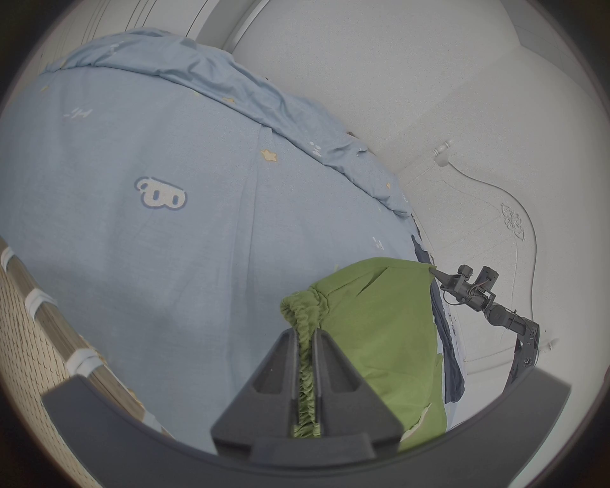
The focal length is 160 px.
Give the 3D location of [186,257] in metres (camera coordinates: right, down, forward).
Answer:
(-0.094, 0.011, 0.114)

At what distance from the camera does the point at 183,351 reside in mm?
83

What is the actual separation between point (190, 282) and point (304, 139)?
1.262 feet

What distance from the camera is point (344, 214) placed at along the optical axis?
0.327m

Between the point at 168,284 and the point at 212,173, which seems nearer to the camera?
the point at 168,284

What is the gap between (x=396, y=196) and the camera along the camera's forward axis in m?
0.634

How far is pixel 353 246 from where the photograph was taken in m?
0.287

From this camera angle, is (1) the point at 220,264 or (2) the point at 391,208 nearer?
(1) the point at 220,264

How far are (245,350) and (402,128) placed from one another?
1895mm

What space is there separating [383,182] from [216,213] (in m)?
0.611

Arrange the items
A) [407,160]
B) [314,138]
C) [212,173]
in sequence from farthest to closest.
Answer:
[407,160] > [314,138] > [212,173]

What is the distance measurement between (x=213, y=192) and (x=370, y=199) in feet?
1.627

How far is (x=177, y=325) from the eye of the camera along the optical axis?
8.9 centimetres

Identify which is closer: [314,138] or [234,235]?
[234,235]

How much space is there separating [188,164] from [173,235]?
0.093m

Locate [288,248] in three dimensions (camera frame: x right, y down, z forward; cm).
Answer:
(-1.9, 0.5, 18.9)

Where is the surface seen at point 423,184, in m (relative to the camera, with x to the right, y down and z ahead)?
(0.839, -0.427, 0.974)

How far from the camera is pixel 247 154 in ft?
0.730

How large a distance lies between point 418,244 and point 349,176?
0.544 metres

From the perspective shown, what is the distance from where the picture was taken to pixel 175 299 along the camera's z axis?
0.314 ft

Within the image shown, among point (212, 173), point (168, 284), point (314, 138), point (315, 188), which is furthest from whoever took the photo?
point (314, 138)

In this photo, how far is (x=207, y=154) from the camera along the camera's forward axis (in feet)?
0.570

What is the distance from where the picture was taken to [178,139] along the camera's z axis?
0.152 m
